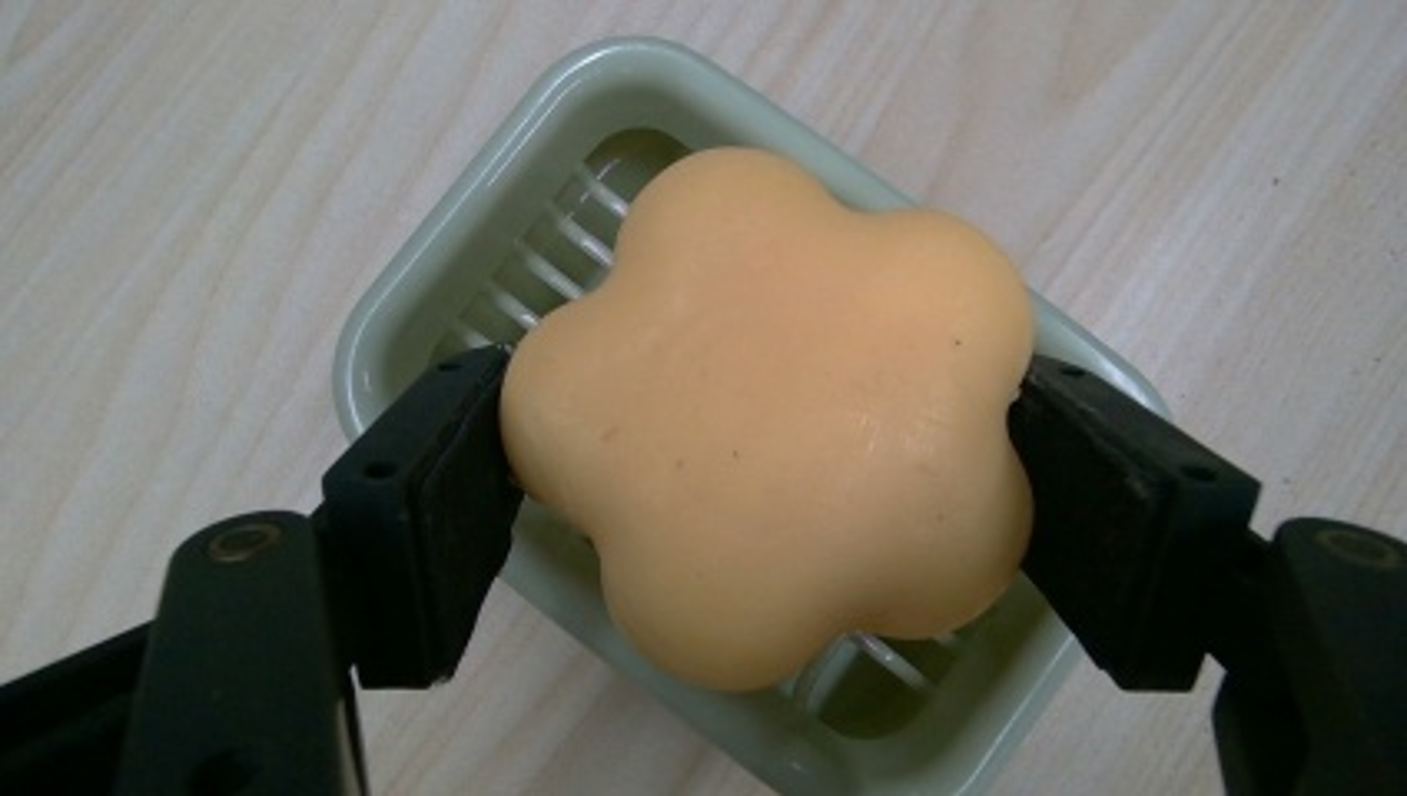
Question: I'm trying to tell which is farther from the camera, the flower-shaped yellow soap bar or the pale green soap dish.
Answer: Farther: the pale green soap dish

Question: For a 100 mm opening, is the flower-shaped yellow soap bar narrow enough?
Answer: Yes

